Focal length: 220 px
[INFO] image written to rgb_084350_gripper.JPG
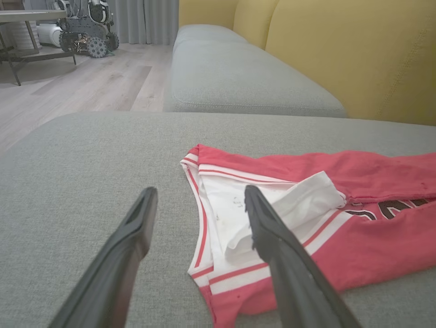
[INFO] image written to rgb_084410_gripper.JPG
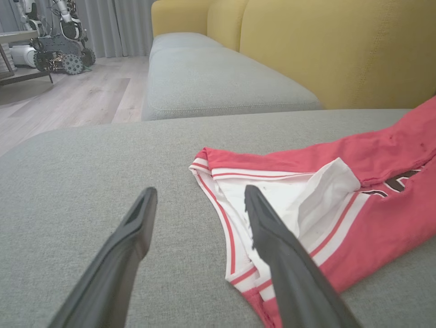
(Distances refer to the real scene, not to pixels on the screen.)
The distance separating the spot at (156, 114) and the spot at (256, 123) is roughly 31.2 cm.
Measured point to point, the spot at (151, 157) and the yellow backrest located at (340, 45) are 68.7 cm apart.
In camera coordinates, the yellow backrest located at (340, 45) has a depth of 69.6 cm.
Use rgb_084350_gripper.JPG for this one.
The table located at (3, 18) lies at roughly 131.0 cm from the camera.
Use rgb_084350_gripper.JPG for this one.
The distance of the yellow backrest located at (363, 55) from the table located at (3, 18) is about 204.4 cm.
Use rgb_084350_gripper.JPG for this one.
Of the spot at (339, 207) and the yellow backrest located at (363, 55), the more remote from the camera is the yellow backrest located at (363, 55).
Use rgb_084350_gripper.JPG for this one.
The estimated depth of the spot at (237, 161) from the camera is 27.5 cm.
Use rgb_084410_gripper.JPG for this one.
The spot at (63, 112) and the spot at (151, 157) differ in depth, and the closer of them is the spot at (151, 157).
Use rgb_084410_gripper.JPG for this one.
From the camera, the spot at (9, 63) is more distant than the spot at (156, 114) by 169.0 cm.
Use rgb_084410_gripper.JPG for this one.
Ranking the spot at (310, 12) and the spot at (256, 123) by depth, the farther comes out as the spot at (310, 12).
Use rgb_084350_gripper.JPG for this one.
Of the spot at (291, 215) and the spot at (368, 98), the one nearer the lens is the spot at (291, 215).
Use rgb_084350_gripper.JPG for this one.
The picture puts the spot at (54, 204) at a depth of 22.8 cm.
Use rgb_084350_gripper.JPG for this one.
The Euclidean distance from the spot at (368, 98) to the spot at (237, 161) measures 62.7 cm.
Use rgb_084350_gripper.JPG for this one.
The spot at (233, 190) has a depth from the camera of 24.2 cm.
